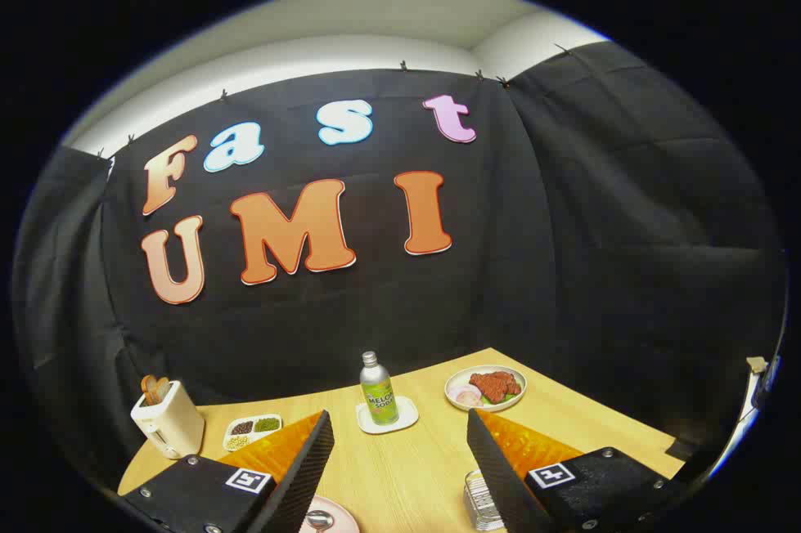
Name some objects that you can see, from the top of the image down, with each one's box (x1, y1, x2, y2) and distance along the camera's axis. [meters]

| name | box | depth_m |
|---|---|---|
| blue letter | [317, 100, 372, 146] | 0.719 |
| blue letter | [204, 122, 264, 172] | 0.648 |
| orange letter | [394, 171, 452, 255] | 0.834 |
| orange letter | [230, 179, 356, 285] | 0.751 |
| green bottle | [360, 351, 398, 425] | 0.502 |
| red fried food | [470, 371, 520, 404] | 0.565 |
| white divided tray | [356, 395, 419, 434] | 0.563 |

